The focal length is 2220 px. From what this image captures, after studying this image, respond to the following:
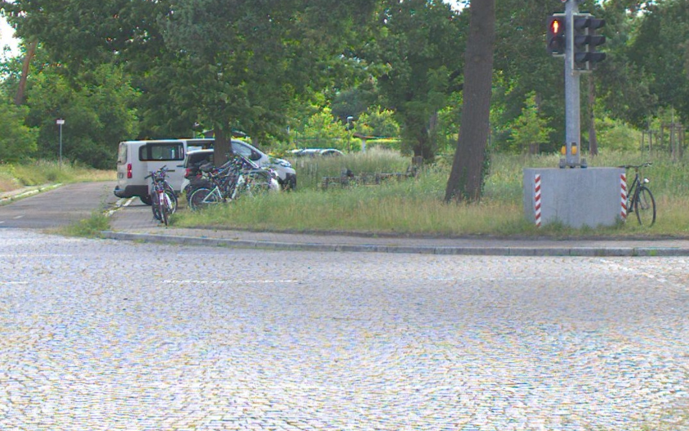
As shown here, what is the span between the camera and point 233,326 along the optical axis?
733 inches

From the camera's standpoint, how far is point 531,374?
1490 centimetres

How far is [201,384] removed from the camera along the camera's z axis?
14.1 meters

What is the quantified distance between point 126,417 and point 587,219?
74.9ft

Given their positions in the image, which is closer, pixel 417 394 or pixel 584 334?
pixel 417 394

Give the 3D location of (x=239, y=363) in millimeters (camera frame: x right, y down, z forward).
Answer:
(-726, 1017, 15365)

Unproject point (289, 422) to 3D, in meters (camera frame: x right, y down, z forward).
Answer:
(-0.30, 1.12, 12.04)

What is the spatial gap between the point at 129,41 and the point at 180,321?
3667 cm

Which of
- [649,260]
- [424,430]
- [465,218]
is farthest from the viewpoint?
[465,218]

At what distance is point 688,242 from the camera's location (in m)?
33.3

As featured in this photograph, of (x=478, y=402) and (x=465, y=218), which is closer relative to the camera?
(x=478, y=402)

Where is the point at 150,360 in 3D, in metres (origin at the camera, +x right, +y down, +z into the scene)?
(-1.35, 1.00, 15.44)

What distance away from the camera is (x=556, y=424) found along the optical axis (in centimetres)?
1236

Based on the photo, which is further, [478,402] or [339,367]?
[339,367]

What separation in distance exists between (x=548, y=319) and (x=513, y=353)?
3247 mm

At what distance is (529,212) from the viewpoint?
36.9 metres

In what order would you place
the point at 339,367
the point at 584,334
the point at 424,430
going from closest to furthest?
the point at 424,430 < the point at 339,367 < the point at 584,334

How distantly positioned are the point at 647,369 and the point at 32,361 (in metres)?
4.25

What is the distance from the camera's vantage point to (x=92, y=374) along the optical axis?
14504 millimetres

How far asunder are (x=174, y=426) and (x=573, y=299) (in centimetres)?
1038

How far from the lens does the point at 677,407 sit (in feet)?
43.9

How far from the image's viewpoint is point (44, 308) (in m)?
20.8

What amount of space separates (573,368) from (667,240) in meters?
18.5
